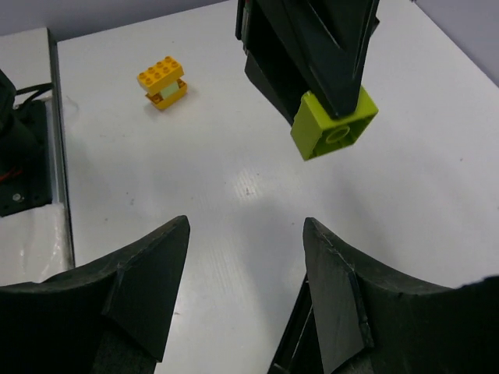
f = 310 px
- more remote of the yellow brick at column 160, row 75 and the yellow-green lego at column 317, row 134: the yellow brick
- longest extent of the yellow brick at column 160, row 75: 0.065 m
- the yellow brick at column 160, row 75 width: 0.035 m
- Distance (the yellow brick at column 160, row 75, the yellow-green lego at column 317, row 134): 0.382 m
